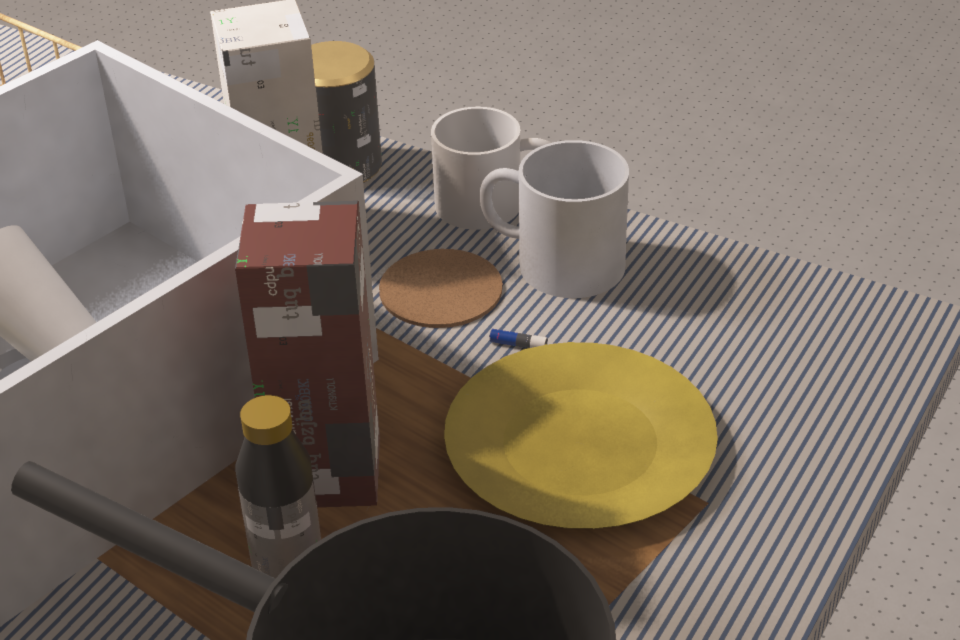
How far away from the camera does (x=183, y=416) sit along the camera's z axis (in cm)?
106.8

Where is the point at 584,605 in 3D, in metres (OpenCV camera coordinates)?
(0.059, 0.162, 0.900)

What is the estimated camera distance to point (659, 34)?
3.434 m

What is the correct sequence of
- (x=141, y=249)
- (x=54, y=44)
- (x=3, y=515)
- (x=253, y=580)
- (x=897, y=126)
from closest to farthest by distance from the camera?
(x=253, y=580) < (x=3, y=515) < (x=141, y=249) < (x=54, y=44) < (x=897, y=126)

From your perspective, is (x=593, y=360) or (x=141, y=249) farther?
(x=141, y=249)

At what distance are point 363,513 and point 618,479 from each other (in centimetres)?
17.8

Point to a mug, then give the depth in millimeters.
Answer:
(473, 169), 1305 millimeters

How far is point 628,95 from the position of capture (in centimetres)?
324.0

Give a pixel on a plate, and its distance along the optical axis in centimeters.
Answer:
(580, 435), 113.5 centimeters

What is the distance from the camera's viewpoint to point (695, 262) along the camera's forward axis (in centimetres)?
129.9

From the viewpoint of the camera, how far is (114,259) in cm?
131.7

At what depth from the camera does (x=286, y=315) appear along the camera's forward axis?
0.984m

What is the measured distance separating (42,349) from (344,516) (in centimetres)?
23.9

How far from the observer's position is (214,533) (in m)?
1.075

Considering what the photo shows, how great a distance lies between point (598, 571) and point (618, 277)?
0.312m

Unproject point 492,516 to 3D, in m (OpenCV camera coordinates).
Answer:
(0.007, 0.114, 0.922)

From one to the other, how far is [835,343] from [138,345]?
1.745 feet

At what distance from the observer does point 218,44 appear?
122.4 cm
